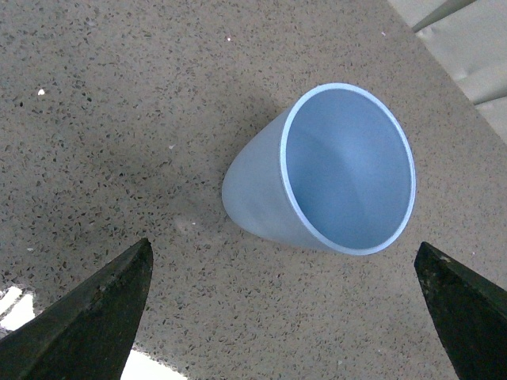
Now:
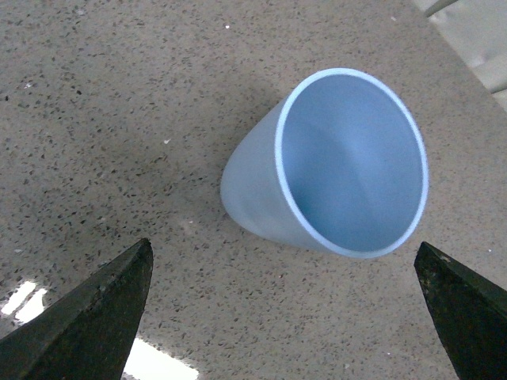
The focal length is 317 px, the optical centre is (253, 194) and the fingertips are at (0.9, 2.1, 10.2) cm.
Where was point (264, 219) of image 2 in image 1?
[267, 220]
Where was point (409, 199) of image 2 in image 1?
[399, 203]
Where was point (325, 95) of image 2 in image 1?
[324, 107]
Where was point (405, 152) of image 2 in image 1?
[395, 159]
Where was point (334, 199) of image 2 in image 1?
[331, 202]
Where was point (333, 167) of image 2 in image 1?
[330, 173]
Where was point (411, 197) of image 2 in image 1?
[400, 201]
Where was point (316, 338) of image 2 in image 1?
[311, 335]
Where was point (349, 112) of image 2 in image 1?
[345, 123]
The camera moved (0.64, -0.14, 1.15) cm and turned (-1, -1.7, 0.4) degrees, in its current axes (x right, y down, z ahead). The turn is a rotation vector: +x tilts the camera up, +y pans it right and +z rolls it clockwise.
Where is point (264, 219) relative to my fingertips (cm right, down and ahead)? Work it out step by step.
Match in image 1: (267, 220)
Lens distortion: small
With the camera's turn undone = (267, 220) rotated by (1, 1.7, -0.4) degrees = (277, 214)
Shift in x = 277 - 264 = 13 px
Pixels from centre = 277 - 253 = 24 px
Depth = (focal length * move right - pixels from centre * move ahead) / shift = (317 * 0.64 - 24 * 1.15) / 13 = (202.88 - 27.6) / 13 = 175.28 / 13 = 13.5 cm
Right of the camera = (x - centre x) * depth / focal length = (264 - 253) * 13.5 / 317 = 0.5 cm
Down from the camera = (y - centre y) * depth / focal length = (219 - 194) * 13.5 / 317 = 1.1 cm
From the fingertips = (right, down, depth) - fingertips = (0.5, 1.1, 13.5) - (0.9, 2.1, 10.2) = (-0.4, -1.0, 3.3) cm
Would closing now pinch that exact spot? no
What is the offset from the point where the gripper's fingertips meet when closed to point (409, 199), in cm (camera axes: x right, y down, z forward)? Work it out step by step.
Match in image 1: (399, 203)
Lens distortion: small
With the camera's turn undone = (399, 203) rotated by (1, 1.7, -0.4) degrees = (411, 196)
Shift in y = 196 - 199 = -3 px, too small to triangulate
Estimated depth ~ 14.1 cm
Right of the camera = (x - centre x) * depth / focal length = (409 - 253) * 14.1 / 317 = 6.9 cm
Down from the camera = (y - centre y) * depth / focal length = (199 - 194) * 14.1 / 317 = 0.2 cm
From the fingertips = (right, down, depth) - fingertips = (6.9, 0.2, 14.1) - (0.9, 2.1, 10.2) = (6.0, -1.9, 3.9) cm
Would closing now pinch that exact spot? no
